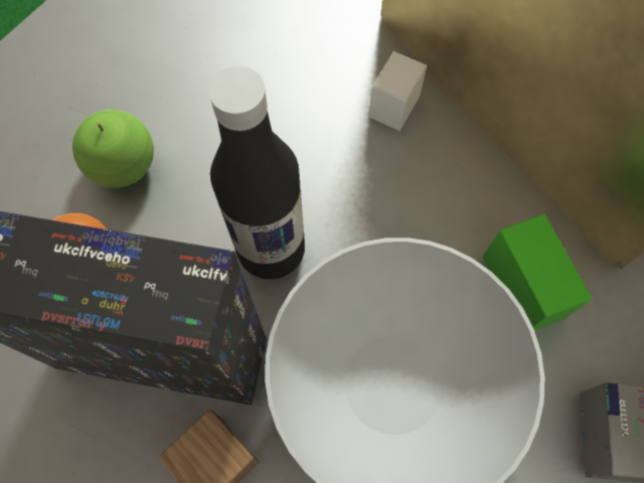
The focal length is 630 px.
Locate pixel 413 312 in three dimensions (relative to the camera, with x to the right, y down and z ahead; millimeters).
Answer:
(74, 58, 514)

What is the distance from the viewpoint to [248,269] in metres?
0.53

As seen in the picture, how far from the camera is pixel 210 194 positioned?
56.9 cm

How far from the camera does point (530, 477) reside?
479 mm

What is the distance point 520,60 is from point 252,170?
0.25m

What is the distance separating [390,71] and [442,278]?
7.63 inches

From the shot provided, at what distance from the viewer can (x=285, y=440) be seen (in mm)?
414

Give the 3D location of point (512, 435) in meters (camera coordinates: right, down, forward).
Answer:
(0.133, 0.135, 0.438)

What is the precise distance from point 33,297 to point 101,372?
173 mm

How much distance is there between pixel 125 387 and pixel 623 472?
375 mm

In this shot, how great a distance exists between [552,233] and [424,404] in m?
0.17

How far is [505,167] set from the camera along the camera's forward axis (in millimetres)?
578

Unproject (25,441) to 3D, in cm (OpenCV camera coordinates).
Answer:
(-23.1, 15.6, 49.0)

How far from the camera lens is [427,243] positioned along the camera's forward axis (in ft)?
1.53

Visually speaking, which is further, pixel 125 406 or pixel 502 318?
pixel 125 406

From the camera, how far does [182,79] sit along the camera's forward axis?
616 mm

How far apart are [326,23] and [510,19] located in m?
0.22

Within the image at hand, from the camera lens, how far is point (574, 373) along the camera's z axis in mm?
508

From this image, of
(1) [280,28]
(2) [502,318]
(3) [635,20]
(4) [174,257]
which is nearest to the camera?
(4) [174,257]

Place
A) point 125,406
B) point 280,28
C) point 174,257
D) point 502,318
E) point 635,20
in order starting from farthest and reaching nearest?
point 280,28 → point 125,406 → point 502,318 → point 635,20 → point 174,257

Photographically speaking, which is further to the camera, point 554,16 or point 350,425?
point 350,425

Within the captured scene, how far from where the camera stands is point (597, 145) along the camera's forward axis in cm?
47.3
